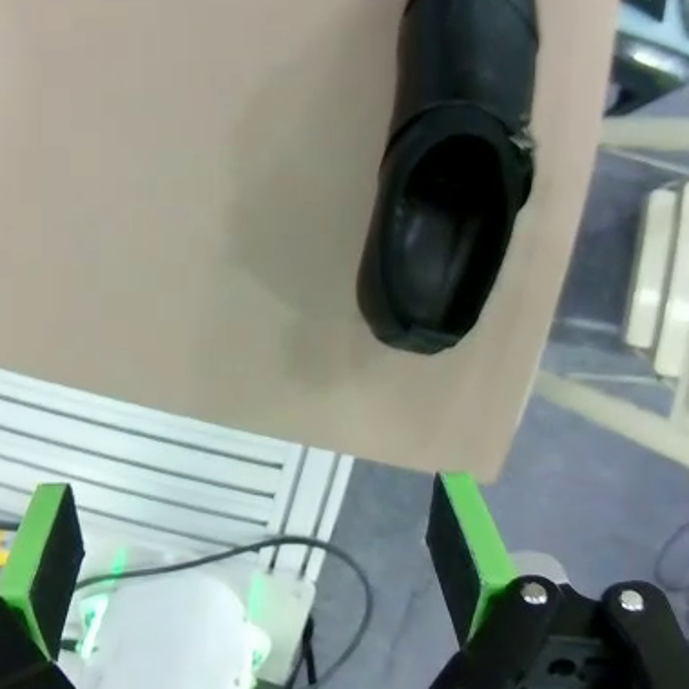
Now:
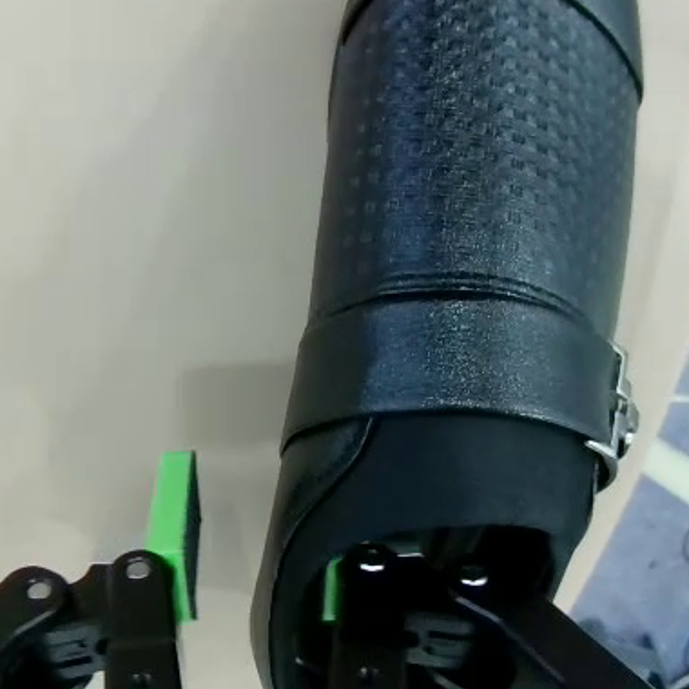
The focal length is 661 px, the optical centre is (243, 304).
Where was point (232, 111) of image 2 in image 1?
[355, 41]
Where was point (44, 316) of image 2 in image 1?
[251, 131]
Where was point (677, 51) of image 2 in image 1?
[565, 30]
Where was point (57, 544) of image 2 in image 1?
[229, 278]
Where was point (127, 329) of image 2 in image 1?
[295, 140]
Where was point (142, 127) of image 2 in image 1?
[313, 44]
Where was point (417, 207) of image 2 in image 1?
[441, 55]
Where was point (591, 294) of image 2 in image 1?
[509, 91]
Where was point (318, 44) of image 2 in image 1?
[394, 16]
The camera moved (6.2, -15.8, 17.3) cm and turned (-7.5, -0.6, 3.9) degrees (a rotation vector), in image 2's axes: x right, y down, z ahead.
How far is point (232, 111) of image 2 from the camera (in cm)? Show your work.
In image 1: (355, 41)
Lens distortion: too large to triangulate
Depth by eye ~ 17.8 cm
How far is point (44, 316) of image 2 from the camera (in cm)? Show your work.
In image 1: (251, 131)
Lens distortion: small
Without the rotation = (251, 131) rotated by (7.5, 0.6, -3.9) degrees = (243, 34)
Disparity in y = 34 - 316 = -282 px
Pixels from centre = 34 - 304 = -270 px
Depth = (focal length * move down - pixels from centre * move ahead) / disparity = (661 * (-15.8) - (-270) * 17.3) / (-282) = (-10443.8 - (-4671)) / (-282) = -5772.8 / (-282) = 20.5 cm
